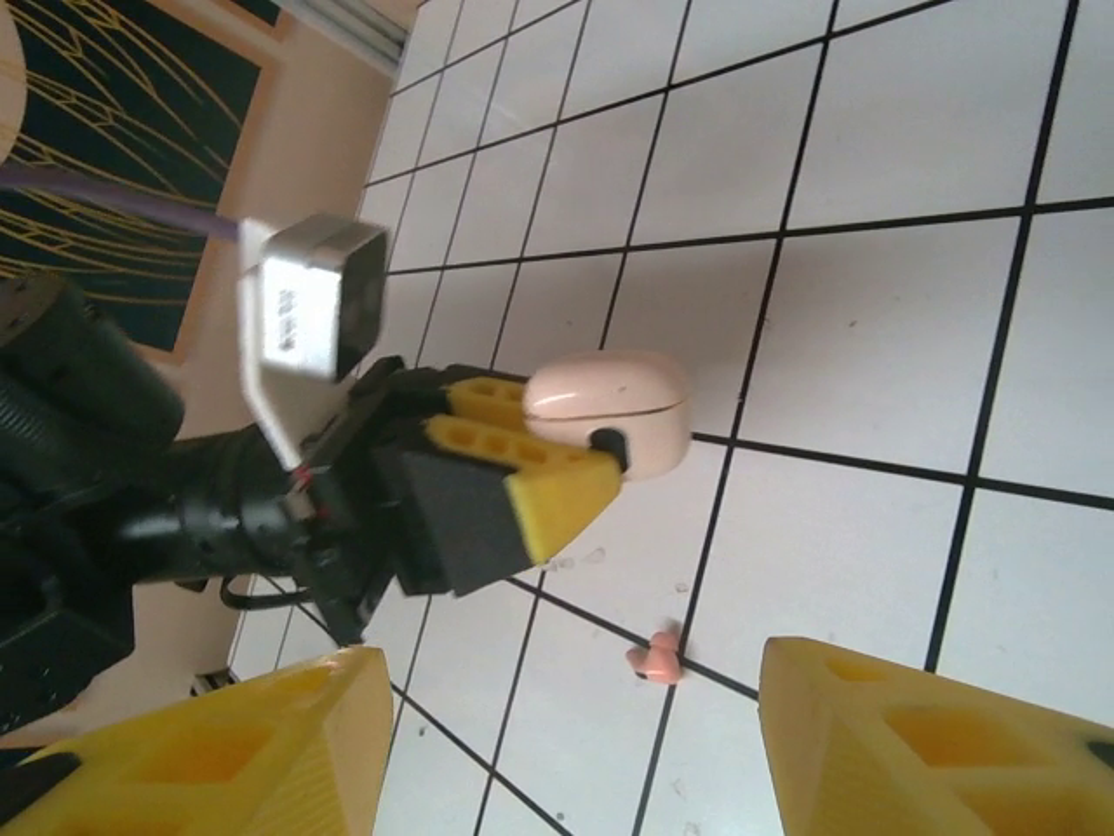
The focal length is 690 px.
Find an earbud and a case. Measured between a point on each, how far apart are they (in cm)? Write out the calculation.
Earbud: at (660, 655), depth ≈ 30.1 cm
Case: at (610, 410), depth ≈ 21.4 cm
Difference across the image ≈ 11.0 cm
Depth difference = 30.1 - 21.4 = 8.7 cm
Straight-line distance = √(difference across the image² + depth difference²) = √(11.0² + 8.7²) = 14.0 cm
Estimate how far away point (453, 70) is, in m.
0.618
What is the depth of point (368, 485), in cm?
21.5
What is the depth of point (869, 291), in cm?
28.2
